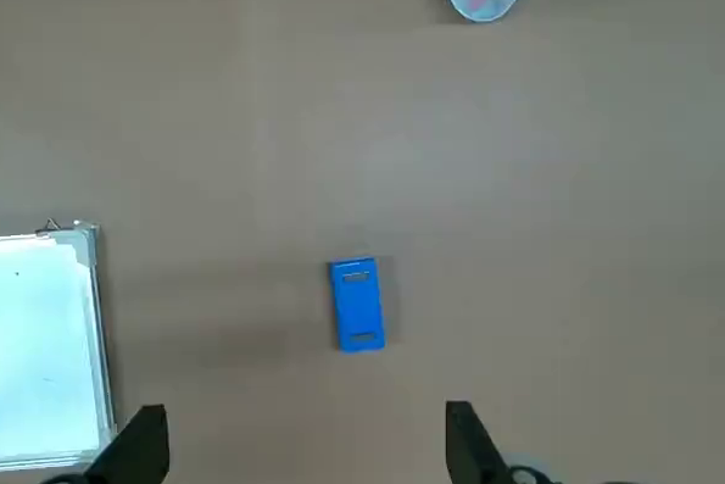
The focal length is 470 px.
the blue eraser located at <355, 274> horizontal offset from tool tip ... right by 2.8 centimeters
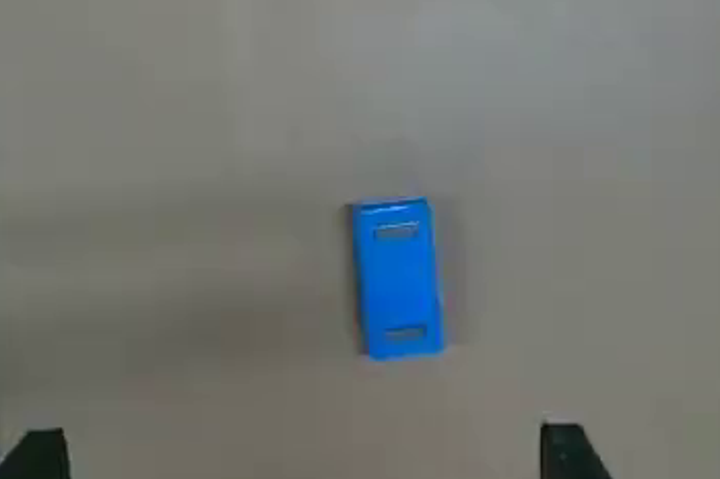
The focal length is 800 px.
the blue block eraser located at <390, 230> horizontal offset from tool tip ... right by 3.1 centimeters
